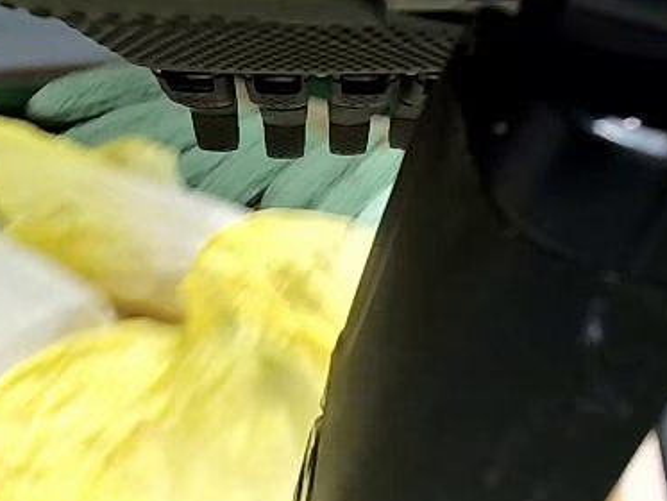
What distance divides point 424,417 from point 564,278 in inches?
0.96

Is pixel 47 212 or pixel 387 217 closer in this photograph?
pixel 387 217

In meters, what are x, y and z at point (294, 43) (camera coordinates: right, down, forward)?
(-0.005, -0.029, 0.074)

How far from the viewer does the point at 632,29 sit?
0.048 meters

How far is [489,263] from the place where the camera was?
0.182 feet

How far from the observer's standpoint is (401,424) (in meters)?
0.069

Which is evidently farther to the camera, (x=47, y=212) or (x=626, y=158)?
(x=47, y=212)

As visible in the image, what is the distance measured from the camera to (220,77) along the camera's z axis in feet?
0.368

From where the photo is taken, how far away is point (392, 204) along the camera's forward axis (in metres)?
0.067

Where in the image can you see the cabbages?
(77, 399)

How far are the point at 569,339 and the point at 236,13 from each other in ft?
0.169

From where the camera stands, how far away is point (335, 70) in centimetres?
8.6

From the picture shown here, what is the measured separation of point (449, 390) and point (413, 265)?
14mm

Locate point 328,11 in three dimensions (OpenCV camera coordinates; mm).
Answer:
(-1, -28, 62)

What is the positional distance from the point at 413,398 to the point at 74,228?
0.261m

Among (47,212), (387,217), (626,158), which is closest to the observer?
(626,158)

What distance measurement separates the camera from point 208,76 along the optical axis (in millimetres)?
109

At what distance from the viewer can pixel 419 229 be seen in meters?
0.062
